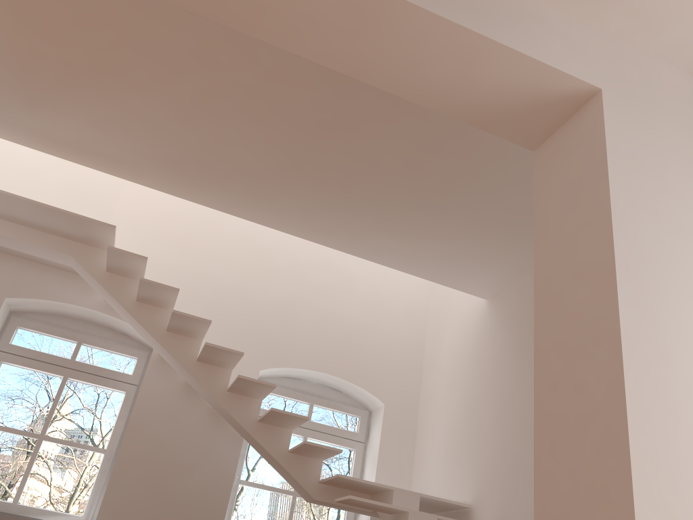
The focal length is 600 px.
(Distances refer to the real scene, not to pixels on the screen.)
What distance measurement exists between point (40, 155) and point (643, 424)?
225 inches

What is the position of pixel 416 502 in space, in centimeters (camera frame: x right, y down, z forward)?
(53, 183, 453)

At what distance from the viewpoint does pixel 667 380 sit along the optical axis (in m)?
2.11

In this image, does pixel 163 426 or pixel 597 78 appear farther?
pixel 163 426

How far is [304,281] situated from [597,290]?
13.8 ft

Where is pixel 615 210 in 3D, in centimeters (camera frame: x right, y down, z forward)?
(107, -20, 239)

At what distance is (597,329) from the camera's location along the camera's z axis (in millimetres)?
2241

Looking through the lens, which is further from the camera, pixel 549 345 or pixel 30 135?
pixel 30 135

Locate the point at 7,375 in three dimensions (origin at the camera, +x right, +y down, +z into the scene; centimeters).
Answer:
(-384, 131, 680)

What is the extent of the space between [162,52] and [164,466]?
11.0ft

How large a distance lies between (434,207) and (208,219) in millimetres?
2742

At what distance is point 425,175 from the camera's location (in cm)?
407

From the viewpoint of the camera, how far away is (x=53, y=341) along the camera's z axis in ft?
23.4

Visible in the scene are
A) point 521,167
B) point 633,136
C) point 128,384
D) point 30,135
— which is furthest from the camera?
point 128,384

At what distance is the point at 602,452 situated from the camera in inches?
79.8

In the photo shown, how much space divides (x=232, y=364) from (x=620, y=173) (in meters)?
3.28

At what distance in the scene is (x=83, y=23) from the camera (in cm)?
338

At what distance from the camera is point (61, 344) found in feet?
23.4

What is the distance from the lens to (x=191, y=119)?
3.95 m

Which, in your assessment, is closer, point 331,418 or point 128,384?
point 128,384

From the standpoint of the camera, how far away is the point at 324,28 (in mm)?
2670

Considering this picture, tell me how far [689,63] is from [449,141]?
133cm

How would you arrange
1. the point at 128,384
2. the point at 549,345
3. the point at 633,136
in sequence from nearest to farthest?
the point at 549,345, the point at 633,136, the point at 128,384
